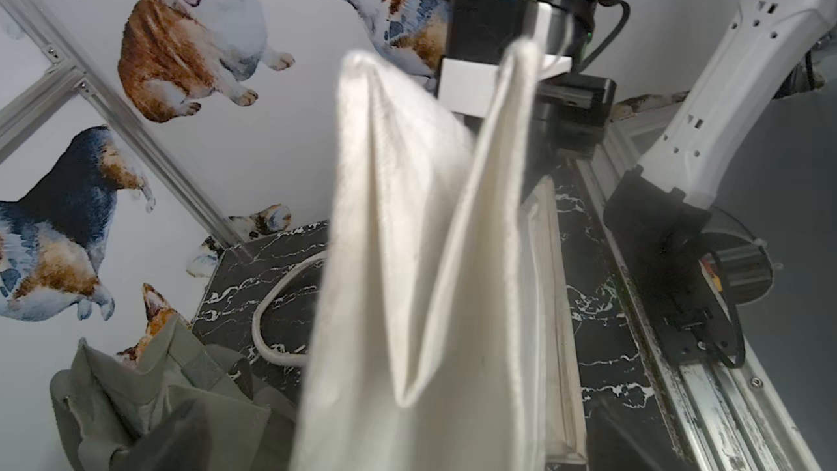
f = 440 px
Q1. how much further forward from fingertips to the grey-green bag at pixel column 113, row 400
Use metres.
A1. Around 0.219 metres to go.

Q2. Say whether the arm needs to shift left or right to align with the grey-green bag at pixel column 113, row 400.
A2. The answer is left.

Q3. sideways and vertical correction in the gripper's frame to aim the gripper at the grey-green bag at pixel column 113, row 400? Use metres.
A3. Go 0.275 metres left and 0.279 metres down.

